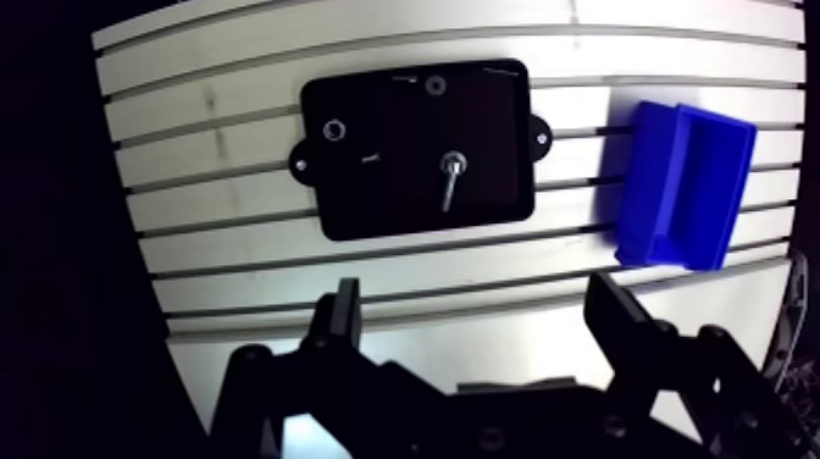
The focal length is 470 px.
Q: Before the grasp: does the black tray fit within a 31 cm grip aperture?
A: yes
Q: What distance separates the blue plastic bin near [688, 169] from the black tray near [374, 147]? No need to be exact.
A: 33 cm
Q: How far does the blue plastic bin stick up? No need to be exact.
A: 7 cm
